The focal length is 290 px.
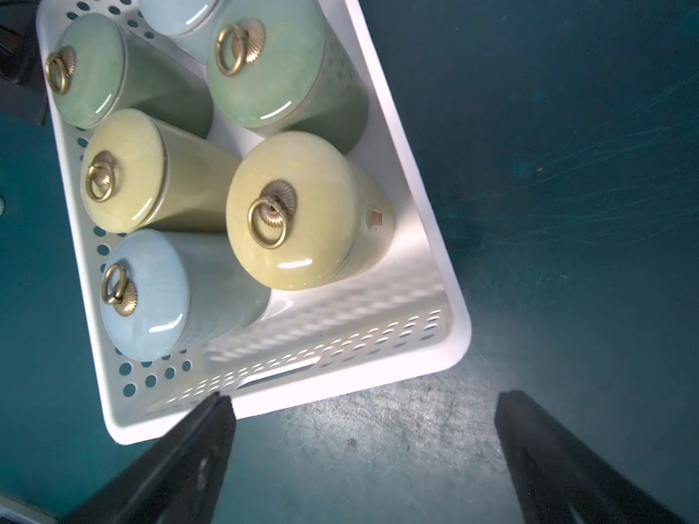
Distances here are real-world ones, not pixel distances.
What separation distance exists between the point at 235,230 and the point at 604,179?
0.226 metres

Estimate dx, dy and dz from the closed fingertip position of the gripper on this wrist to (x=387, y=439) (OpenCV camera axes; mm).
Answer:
(26, 79, 132)

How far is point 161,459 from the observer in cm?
6.9

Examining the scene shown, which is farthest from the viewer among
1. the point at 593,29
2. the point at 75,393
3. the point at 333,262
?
the point at 75,393

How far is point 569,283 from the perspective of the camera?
7.32 inches

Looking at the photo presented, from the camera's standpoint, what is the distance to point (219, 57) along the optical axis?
0.167 metres

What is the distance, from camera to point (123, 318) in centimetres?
18.9

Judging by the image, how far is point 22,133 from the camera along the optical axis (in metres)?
0.399

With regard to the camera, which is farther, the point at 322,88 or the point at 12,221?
the point at 12,221

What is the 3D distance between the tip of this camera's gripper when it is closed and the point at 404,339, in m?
0.075

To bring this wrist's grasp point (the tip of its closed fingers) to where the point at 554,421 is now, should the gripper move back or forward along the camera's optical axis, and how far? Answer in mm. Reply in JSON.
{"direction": "back", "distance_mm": 20}

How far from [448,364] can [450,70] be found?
193 millimetres

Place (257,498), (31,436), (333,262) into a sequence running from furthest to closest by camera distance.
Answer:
(31,436), (257,498), (333,262)

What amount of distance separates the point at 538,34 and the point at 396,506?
33.1 centimetres

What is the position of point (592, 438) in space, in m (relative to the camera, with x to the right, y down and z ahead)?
(0.153, 0.103, 0.183)

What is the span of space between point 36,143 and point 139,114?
1.129 ft

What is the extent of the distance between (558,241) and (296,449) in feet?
0.826

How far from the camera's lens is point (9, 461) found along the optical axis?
394mm

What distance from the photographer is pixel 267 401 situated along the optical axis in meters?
0.169

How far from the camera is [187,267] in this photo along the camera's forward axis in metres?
0.185

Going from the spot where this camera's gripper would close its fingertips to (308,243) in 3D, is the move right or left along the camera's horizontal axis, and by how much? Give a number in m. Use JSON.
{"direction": "left", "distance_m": 0.024}

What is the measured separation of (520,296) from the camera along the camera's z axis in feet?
0.643

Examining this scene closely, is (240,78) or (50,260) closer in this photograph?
(240,78)

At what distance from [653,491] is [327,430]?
211 millimetres

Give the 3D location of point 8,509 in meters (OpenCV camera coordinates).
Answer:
(-0.421, 0.285, 0.389)

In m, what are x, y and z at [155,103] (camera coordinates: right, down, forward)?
(-0.145, -0.111, 0.220)

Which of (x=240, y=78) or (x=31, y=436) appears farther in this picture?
(x=31, y=436)
